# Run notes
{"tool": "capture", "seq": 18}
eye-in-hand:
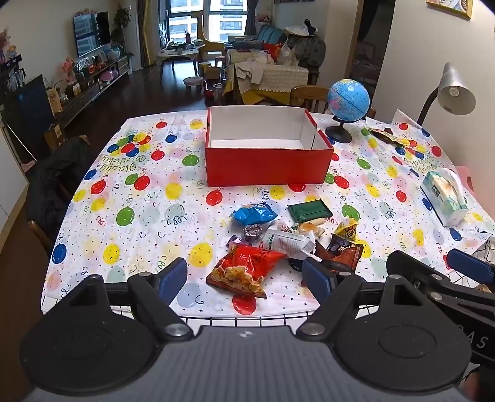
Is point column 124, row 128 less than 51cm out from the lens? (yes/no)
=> no
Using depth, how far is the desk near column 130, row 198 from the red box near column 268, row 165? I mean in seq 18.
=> 31.6cm
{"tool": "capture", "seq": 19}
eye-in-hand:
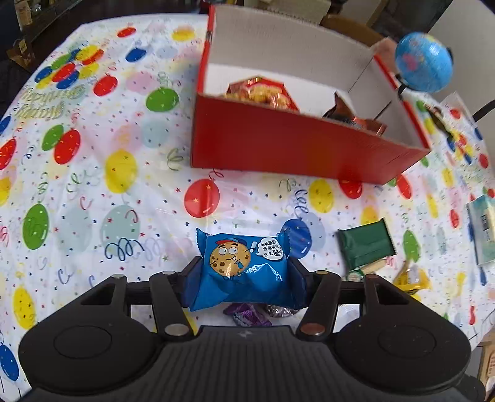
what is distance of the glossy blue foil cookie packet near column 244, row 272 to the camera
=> 12.8cm
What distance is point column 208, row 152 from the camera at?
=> 21.4cm
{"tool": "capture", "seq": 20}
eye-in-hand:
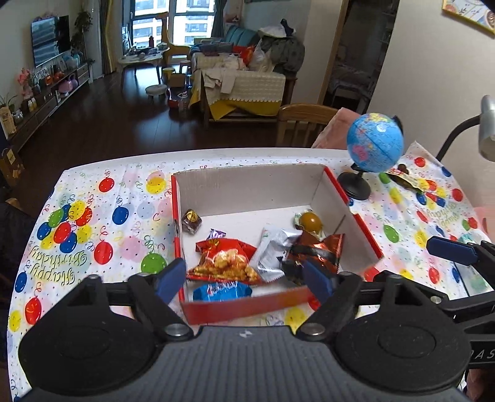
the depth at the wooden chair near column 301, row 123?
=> 89.5cm
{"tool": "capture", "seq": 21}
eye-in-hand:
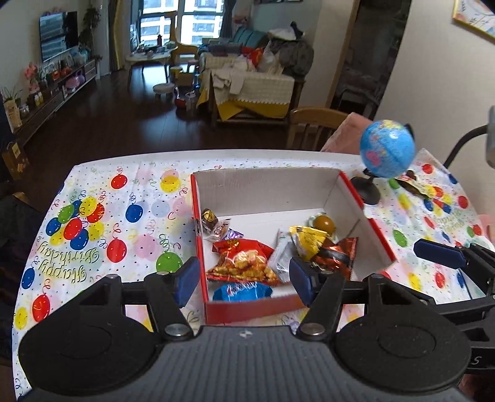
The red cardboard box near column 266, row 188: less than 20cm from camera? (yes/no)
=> no
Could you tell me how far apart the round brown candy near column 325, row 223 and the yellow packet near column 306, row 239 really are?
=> 9.9cm
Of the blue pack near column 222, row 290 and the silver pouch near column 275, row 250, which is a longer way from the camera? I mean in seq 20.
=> the silver pouch
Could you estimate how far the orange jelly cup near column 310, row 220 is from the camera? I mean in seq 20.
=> 41.1cm
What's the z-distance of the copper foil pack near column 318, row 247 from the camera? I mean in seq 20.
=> 34.4cm
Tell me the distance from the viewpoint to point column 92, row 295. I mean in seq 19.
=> 7.3cm
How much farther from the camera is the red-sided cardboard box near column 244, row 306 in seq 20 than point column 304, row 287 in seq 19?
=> 14.6cm
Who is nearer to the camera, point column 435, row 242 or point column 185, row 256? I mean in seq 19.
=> point column 185, row 256
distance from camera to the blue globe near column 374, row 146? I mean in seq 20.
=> 40.1cm
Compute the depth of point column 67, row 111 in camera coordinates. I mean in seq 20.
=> 224.3cm
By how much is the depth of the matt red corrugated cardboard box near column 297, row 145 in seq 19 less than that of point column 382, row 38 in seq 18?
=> 296.5cm
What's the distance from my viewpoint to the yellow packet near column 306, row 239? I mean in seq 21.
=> 33.5cm
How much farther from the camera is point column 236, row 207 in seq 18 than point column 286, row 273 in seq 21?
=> 15.5cm
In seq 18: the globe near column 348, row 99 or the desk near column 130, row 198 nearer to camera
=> the desk
